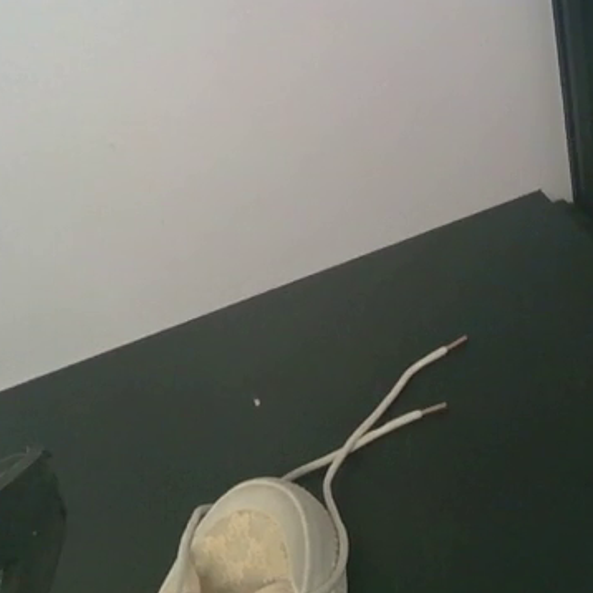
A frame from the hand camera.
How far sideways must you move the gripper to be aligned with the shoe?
left by 51 mm
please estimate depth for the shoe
347 mm
